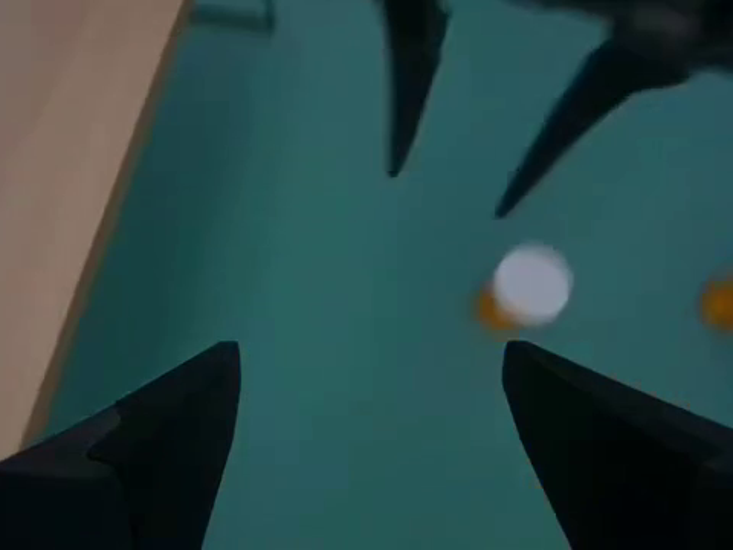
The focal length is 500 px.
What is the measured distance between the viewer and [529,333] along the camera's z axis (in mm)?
388

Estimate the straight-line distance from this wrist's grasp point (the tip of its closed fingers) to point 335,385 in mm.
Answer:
261

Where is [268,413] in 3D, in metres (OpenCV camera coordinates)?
(-0.071, 0.099, 0.351)

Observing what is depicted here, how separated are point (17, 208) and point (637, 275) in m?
0.431

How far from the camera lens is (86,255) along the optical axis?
0.228 meters

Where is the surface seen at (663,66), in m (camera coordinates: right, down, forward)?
(0.104, -0.074, 0.182)

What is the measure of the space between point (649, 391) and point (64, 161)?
1.363ft

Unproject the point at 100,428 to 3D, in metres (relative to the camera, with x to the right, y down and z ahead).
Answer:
(-0.037, 0.021, 0.065)

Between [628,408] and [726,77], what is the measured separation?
1.818 ft

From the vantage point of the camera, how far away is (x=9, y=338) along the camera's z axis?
0.211m

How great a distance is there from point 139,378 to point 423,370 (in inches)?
8.28

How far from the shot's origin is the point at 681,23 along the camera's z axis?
0.173 meters

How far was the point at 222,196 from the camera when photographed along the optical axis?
408mm

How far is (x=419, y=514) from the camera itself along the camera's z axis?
33.6 cm

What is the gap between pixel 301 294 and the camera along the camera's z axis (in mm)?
384

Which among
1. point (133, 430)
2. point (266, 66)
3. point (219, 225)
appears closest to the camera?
point (133, 430)

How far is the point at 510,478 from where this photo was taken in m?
0.349

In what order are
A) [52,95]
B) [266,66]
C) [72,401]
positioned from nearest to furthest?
[52,95] < [72,401] < [266,66]

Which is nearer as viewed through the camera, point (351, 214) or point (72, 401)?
point (72, 401)

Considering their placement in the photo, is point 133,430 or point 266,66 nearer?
point 133,430

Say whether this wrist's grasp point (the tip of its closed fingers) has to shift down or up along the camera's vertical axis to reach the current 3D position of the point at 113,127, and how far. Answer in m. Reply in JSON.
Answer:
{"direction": "up", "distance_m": 0.099}

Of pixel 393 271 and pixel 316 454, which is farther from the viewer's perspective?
pixel 393 271

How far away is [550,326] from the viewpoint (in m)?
0.391

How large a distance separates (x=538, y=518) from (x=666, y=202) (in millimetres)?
282

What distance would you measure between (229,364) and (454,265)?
32.4 cm

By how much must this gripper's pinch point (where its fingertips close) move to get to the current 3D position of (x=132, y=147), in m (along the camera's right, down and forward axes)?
(-0.126, -0.088, 0.144)

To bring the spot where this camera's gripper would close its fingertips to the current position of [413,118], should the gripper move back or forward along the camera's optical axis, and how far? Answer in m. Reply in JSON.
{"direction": "forward", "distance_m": 0.106}
